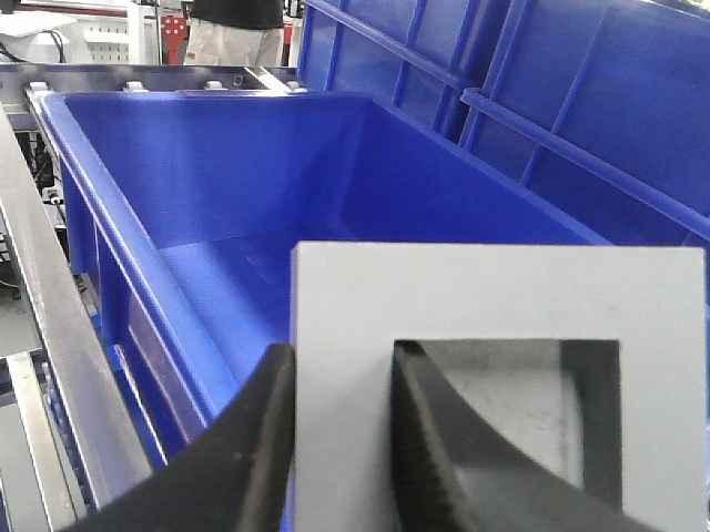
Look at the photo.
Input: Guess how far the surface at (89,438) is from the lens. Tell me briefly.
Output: 36.2 cm from the camera.
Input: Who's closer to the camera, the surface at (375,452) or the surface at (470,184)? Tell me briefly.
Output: The surface at (375,452), I think.
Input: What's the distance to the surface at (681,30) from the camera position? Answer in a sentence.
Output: That's 51.1 cm.
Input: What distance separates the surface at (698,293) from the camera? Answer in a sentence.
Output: The surface at (698,293) sits about 11.7 cm away.
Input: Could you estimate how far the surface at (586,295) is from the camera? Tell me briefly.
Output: Approximately 11.6 cm.
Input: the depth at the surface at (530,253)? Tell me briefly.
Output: About 11.5 cm.
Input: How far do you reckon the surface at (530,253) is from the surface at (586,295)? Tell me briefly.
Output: Looks like 1.5 cm.
